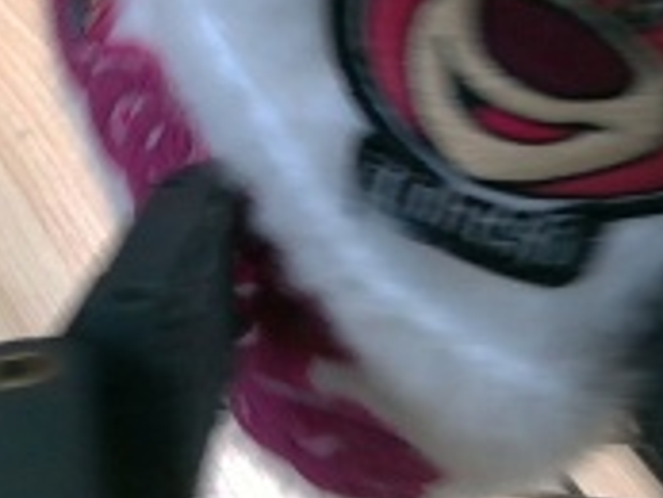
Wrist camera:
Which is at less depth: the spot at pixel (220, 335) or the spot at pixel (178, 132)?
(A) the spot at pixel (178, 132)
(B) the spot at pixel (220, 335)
B
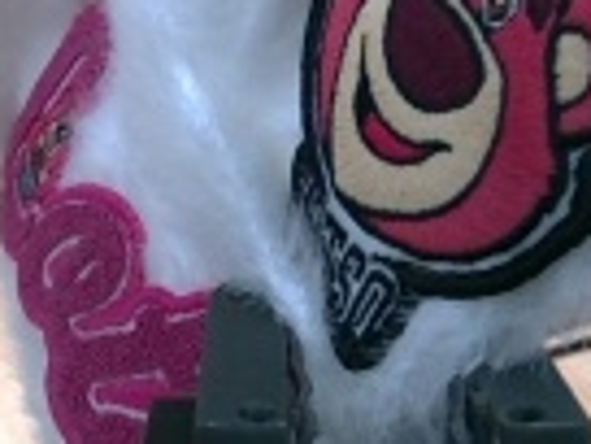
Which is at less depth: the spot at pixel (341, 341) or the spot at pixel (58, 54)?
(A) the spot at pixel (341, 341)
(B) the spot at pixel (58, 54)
A
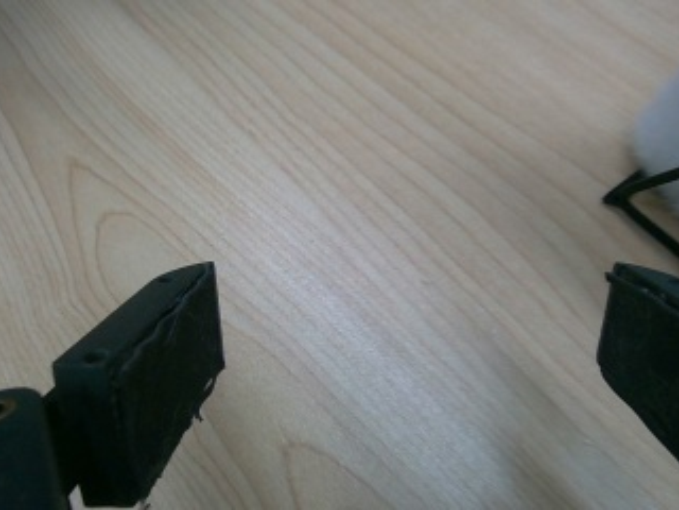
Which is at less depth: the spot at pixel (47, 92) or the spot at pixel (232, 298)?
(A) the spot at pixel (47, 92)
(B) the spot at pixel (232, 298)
B
